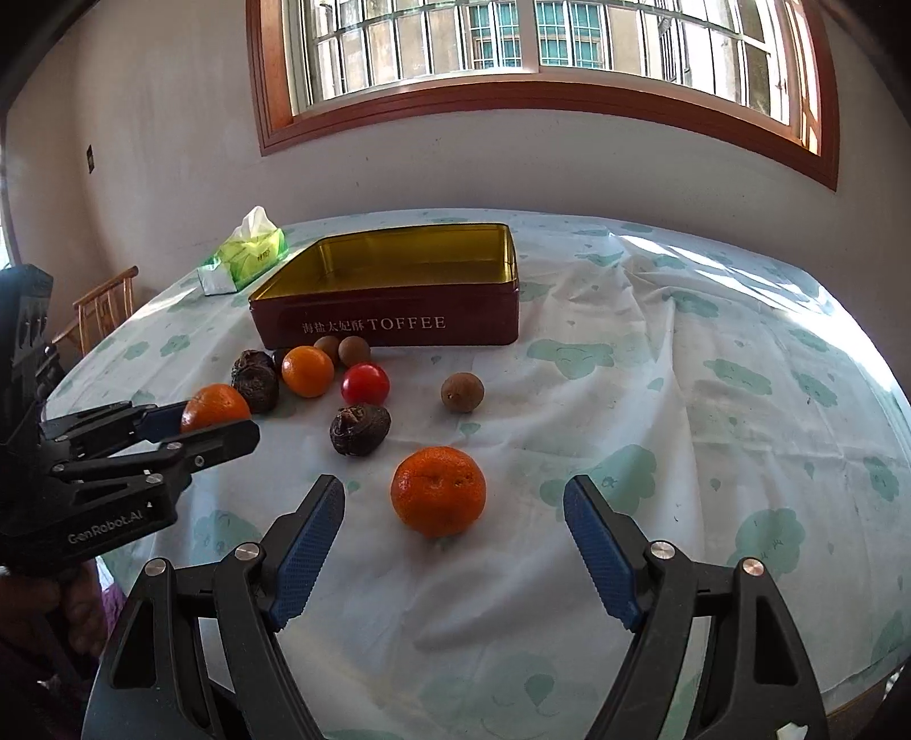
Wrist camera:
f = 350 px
**Camera-wise, the dark brown fruit seen at (358,427) or the smaller orange fruit seen at (308,371), which is closer?**
the dark brown fruit

**Any idea how wide the dark brown fruit seen at (358,427) is? (in cm)**
3.3 centimetres

